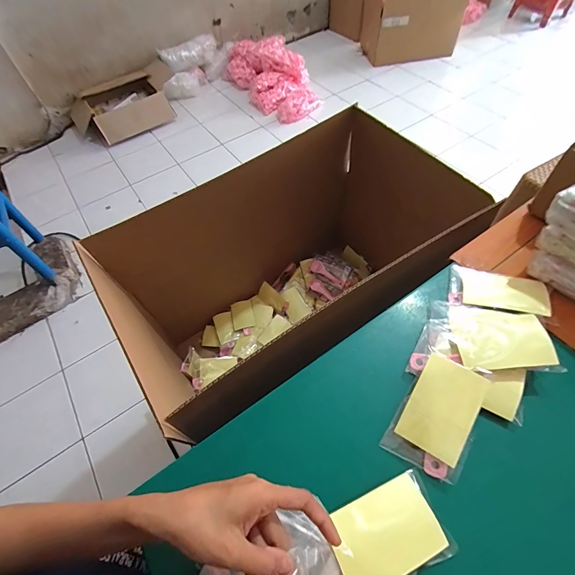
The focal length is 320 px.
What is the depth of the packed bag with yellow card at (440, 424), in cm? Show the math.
Opposite edges: (464, 366), (412, 464)
Physical size ≈ 11.1 cm
Size in the image = √((464 − 412)² + (464 − 366)²) = 111 px
Distance = focal length × physical size / size in the image = 320 × 11.1 / 111 = 32.0 cm
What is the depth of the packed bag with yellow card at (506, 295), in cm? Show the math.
Opposite edges: (450, 283), (550, 302)
Physical size ≈ 12.9 cm
Size in the image = √((550 − 450)² + (302 − 283)²) = 102 px
Distance = focal length × physical size / size in the image = 320 × 12.9 / 102 = 40.5 cm
